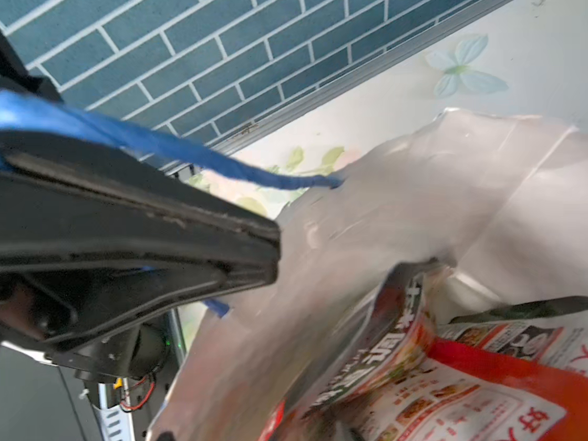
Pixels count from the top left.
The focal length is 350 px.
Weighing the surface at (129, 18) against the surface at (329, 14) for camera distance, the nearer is the surface at (129, 18).
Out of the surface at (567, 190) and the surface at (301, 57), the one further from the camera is the surface at (301, 57).
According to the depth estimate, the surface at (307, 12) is 52.1 centimetres from the camera.
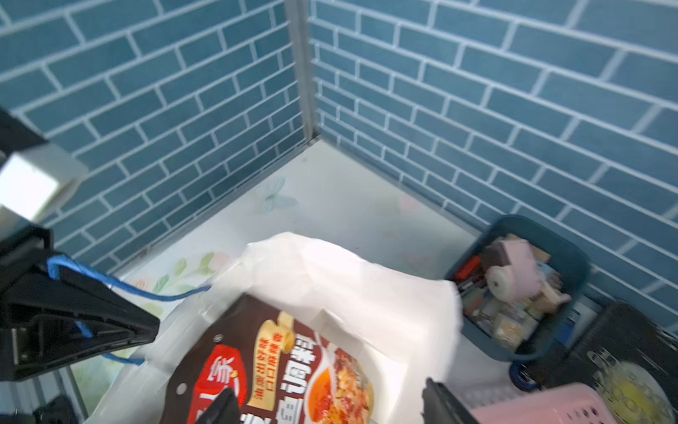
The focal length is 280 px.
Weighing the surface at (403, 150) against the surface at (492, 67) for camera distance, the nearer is the surface at (492, 67).
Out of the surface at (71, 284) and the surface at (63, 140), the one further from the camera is the surface at (63, 140).
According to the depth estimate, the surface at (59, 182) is 13.2 centimetres from the camera.
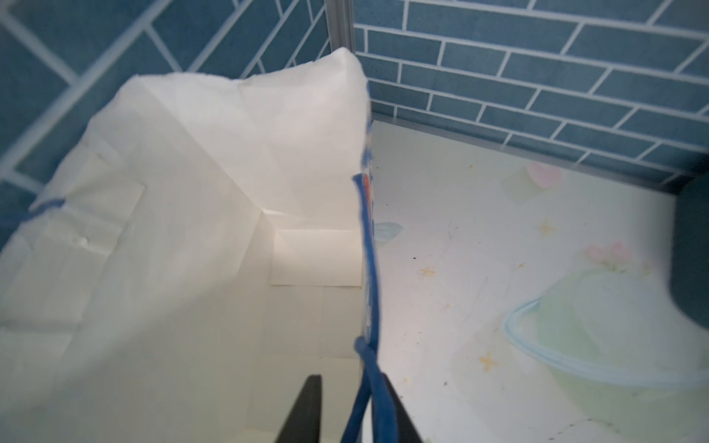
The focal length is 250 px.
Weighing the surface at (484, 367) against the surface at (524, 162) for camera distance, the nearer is the surface at (484, 367).
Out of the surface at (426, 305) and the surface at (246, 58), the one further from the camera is the surface at (426, 305).
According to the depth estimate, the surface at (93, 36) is 15.8 centimetres from the camera.
